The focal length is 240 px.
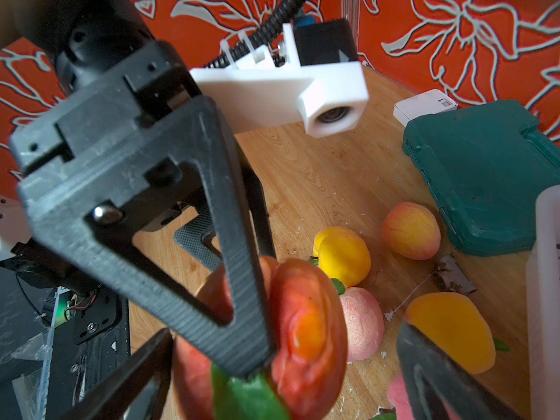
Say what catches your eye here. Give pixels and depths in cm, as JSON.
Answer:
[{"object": "small white box", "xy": [425, 106], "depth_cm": 48.8}]

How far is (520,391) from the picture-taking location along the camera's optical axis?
0.242m

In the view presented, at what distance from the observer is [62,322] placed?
0.408 metres

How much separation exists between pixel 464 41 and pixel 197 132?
0.592 meters

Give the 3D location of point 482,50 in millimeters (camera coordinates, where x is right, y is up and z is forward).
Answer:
(375, 275, 417)

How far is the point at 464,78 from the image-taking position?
0.466 metres

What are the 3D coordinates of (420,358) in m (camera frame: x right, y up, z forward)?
(0.047, -0.046, 0.078)

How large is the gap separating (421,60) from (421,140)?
0.879 ft

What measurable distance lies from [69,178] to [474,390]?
0.449 feet

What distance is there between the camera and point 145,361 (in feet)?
0.259

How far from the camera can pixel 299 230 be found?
414 mm

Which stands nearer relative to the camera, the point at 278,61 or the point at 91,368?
the point at 278,61

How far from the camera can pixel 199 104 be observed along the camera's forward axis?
0.085 m

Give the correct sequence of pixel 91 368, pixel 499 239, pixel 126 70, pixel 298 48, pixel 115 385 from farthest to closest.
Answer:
pixel 91 368 → pixel 499 239 → pixel 298 48 → pixel 126 70 → pixel 115 385

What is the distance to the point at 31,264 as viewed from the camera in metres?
0.313

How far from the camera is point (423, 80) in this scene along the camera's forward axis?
0.551 m

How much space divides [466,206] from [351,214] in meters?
0.162

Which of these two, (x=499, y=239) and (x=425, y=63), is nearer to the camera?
(x=499, y=239)
